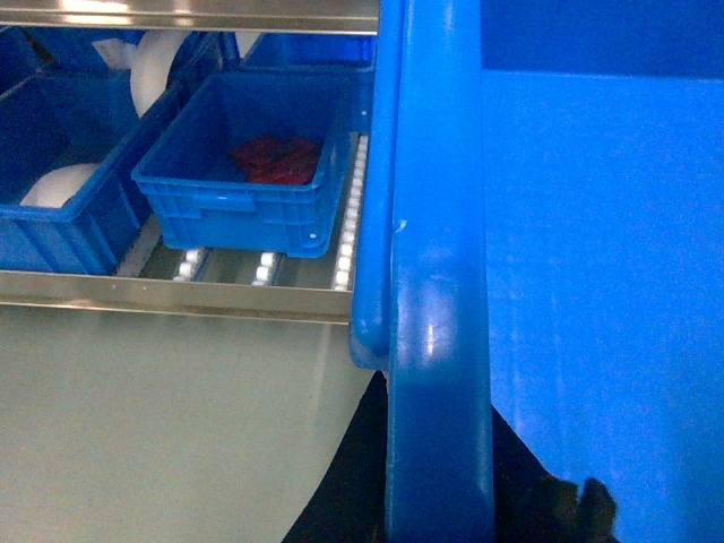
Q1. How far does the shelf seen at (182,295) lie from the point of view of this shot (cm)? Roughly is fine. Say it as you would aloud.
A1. Eighty-one centimetres

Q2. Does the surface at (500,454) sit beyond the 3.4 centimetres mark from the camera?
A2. Yes

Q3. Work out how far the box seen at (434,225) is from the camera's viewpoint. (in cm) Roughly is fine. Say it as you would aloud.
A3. Seven centimetres

